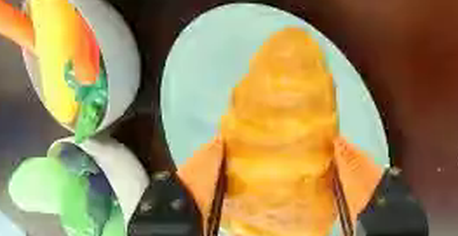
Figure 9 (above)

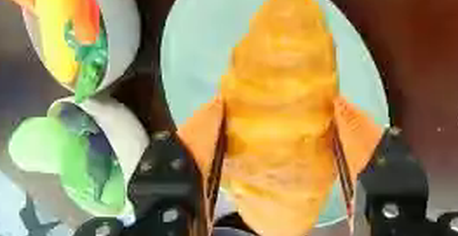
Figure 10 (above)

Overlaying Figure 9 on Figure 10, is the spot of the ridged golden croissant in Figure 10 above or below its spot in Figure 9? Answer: above
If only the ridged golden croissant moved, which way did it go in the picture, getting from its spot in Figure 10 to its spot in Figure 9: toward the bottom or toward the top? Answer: toward the bottom
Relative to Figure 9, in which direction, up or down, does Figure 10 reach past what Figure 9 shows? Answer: down
